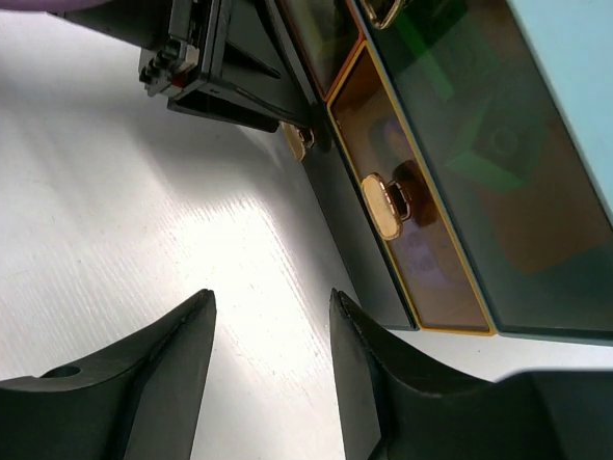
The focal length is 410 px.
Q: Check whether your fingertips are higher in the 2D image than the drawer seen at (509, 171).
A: no
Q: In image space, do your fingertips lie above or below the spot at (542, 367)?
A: above
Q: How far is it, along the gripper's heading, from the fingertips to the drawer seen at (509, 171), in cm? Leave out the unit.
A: 3.7
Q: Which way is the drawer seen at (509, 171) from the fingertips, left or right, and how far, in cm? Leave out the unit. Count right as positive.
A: 8.7
